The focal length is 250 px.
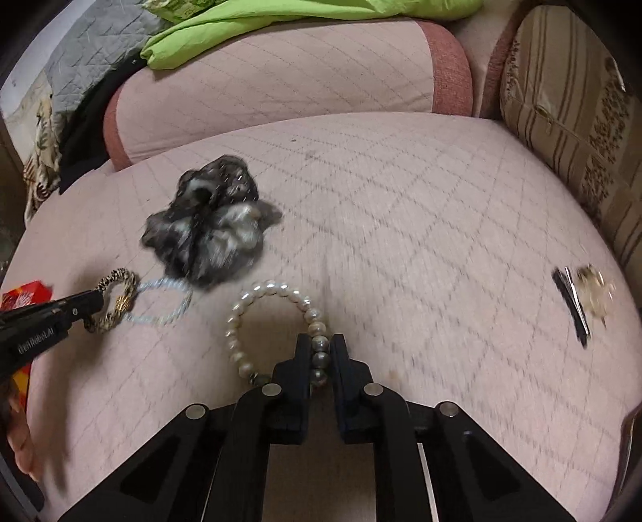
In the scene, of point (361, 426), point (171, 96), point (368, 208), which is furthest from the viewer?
point (171, 96)

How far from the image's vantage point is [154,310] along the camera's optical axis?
15.6 cm

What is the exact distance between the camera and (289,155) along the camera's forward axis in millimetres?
246

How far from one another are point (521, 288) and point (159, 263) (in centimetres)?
28.3

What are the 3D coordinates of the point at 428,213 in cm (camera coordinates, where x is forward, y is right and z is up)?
(17.3, 8.6, 5.0)

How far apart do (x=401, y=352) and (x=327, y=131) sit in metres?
0.28

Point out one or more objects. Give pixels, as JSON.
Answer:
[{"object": "pearl bracelet", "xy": [276, 325]}, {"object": "black hair clip", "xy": [571, 305]}]

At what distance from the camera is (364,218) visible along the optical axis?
6.95 inches

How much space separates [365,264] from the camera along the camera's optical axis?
154 millimetres

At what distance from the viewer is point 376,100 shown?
0.33 metres

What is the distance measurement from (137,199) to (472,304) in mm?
377

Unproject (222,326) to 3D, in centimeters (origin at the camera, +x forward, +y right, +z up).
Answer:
(14.4, -5.9, -3.0)

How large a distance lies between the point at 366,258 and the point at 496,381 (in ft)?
0.37

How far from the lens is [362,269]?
0.15m

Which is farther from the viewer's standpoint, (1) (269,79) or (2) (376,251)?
(1) (269,79)

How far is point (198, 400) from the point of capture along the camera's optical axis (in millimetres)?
118

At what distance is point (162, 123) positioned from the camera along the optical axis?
13.20 inches

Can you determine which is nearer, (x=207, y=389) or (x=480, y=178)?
(x=207, y=389)
